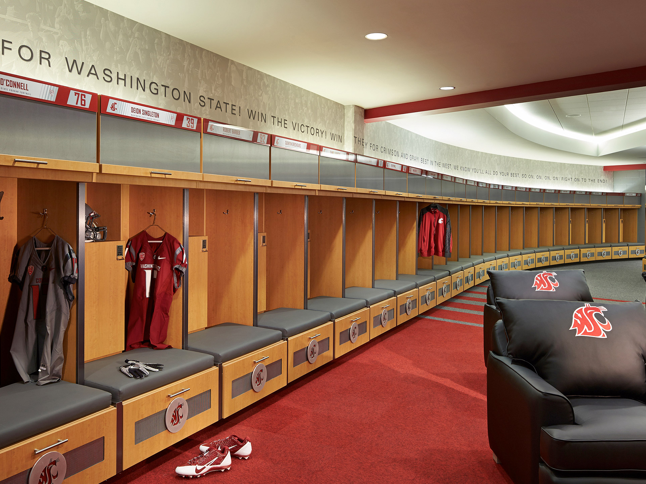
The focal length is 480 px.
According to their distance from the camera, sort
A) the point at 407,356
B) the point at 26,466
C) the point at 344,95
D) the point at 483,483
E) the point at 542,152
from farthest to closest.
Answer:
the point at 542,152
the point at 344,95
the point at 407,356
the point at 483,483
the point at 26,466

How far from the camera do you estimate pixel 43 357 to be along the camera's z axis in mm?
2268

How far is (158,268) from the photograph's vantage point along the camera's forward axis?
295 centimetres

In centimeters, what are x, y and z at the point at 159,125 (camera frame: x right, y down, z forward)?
(-92, -66, 265)

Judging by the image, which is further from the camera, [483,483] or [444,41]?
[444,41]

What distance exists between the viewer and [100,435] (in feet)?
6.88

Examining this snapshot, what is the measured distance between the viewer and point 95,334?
2739mm

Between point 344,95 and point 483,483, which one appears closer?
point 483,483

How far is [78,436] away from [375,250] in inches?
179

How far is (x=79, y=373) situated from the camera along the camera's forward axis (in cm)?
233

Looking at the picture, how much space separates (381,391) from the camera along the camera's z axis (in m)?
3.73

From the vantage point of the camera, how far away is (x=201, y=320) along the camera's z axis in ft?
11.6

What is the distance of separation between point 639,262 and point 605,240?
1.80 metres

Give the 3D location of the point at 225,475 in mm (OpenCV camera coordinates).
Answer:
(-499, 1187, 2421)

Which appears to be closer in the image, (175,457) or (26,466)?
(26,466)

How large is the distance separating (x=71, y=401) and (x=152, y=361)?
634 mm

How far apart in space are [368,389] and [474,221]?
7.18 metres

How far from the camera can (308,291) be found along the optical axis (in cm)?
499

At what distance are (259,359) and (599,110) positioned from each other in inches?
292

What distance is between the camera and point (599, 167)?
15028 mm

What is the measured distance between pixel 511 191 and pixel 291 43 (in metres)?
8.40

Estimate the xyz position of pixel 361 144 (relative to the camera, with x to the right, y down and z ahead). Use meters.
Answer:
(0.49, -1.27, 6.29)

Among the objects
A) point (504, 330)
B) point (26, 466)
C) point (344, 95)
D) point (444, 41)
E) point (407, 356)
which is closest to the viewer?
point (26, 466)
